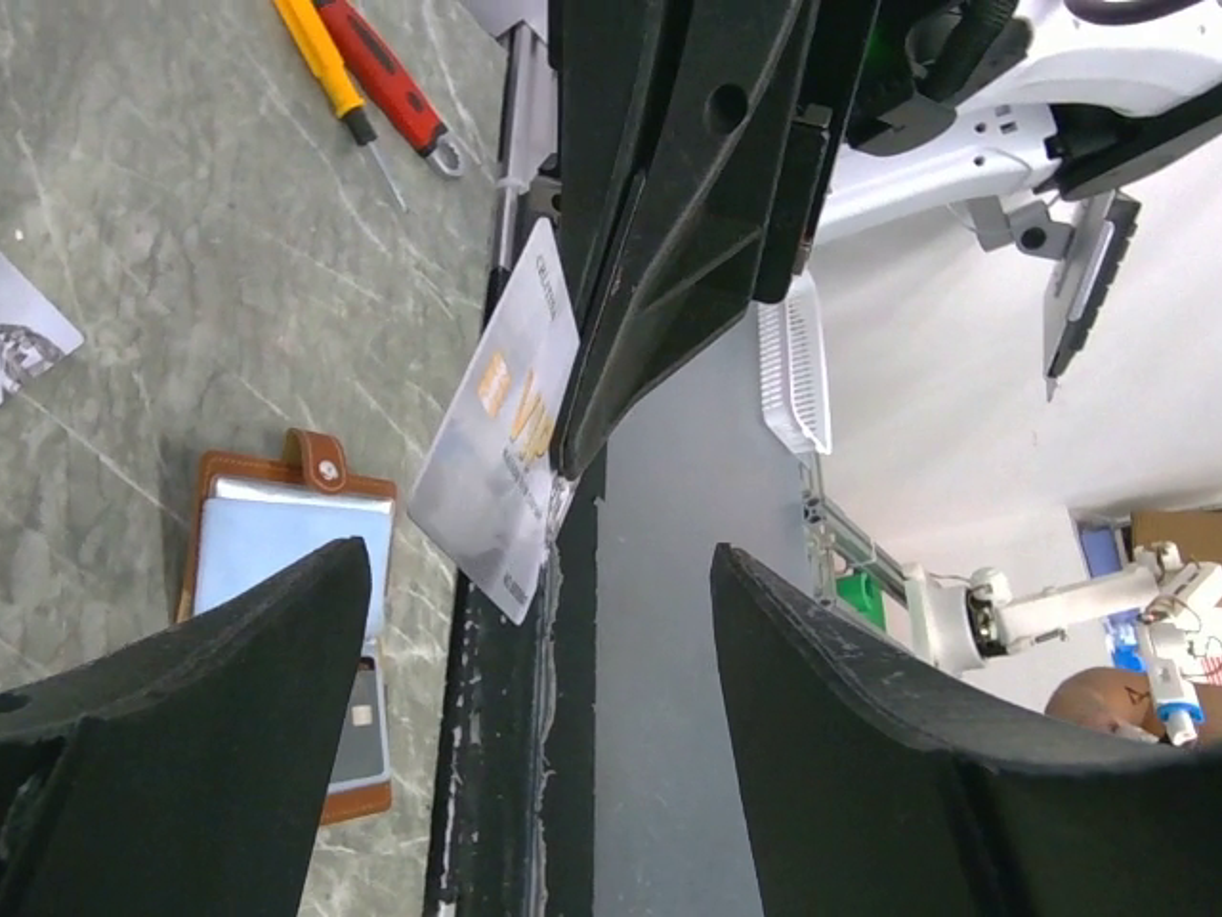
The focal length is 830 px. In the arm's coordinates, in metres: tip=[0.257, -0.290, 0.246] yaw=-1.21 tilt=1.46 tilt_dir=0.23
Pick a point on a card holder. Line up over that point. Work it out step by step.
Card holder: at (254, 511)
Going straight down, the gripper lands at: (480, 578)
Offset right in the picture ≈ 0.049 m, after correcting for the viewing angle (in raw pixels, the point is left of the landing spot)
Offset up in the picture ≈ 0.094 m
Picture right, in the arm's axes = (cos(yaw), sin(yaw)) = (cos(-1.21), sin(-1.21)) = (0.353, -0.936)
Picture up, in the arm's axes = (-sin(yaw), cos(yaw)) = (0.936, 0.353)
Move = offset right · picture right + offset up · picture up = 0.049 · (0.353, -0.936) + 0.094 · (0.936, 0.353) = (0.105, -0.013) m
Target = tip + move = (0.257, -0.290) + (0.105, -0.013) = (0.362, -0.303) m
Length of the move = √(0.105² + (-0.013)²) = 0.106 m
Lined up before the move (within 0.02 m)? 0.106 ≥ 0.02, so no
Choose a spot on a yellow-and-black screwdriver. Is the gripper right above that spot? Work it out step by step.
Yellow-and-black screwdriver: at (350, 100)
Going straight down, the gripper lands at: (480, 578)
Offset right in the picture ≈ 0.052 m, after correcting for the viewing angle (in raw pixels, the point is left of the landing spot)
Offset up in the picture ≈ 0.363 m
Picture right, in the arm's axes = (cos(yaw), sin(yaw)) = (cos(-1.21), sin(-1.21)) = (0.353, -0.936)
Picture up, in the arm's axes = (-sin(yaw), cos(yaw)) = (0.936, 0.353)
Move = offset right · picture right + offset up · picture up = 0.052 · (0.353, -0.936) + 0.363 · (0.936, 0.353) = (0.358, 0.079) m
Target = tip + move = (0.257, -0.290) + (0.358, 0.079) = (0.615, -0.211) m
Length of the move = √(0.358² + 0.079²) = 0.367 m
Lined up (within 0.02 m)? 0.367 ≥ 0.02, so no
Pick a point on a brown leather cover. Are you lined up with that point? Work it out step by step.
Brown leather cover: at (312, 467)
Going straight down, the gripper lands at: (480, 578)
Offset right in the picture ≈ 0.063 m, after correcting for the viewing angle (in raw pixels, the point is left of the landing spot)
Offset up in the picture ≈ 0.115 m
Picture right, in the arm's axes = (cos(yaw), sin(yaw)) = (cos(-1.21), sin(-1.21)) = (0.353, -0.936)
Picture up, in the arm's axes = (-sin(yaw), cos(yaw)) = (0.936, 0.353)
Move = offset right · picture right + offset up · picture up = 0.063 · (0.353, -0.936) + 0.115 · (0.936, 0.353) = (0.130, -0.018) m
Target = tip + move = (0.257, -0.290) + (0.130, -0.018) = (0.387, -0.308) m
Length of the move = √(0.130² + (-0.018)²) = 0.131 m
Lined up (within 0.02 m)? 0.131 ≥ 0.02, so no
